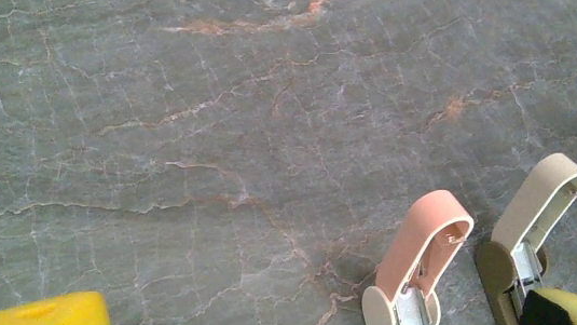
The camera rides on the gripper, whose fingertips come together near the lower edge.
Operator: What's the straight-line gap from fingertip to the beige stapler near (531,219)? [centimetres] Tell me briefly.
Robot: 15.6 cm, roughly.
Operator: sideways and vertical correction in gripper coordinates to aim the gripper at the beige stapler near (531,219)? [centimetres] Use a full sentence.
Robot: It's 10.6 cm to the right and 4.6 cm down in the gripper's frame.
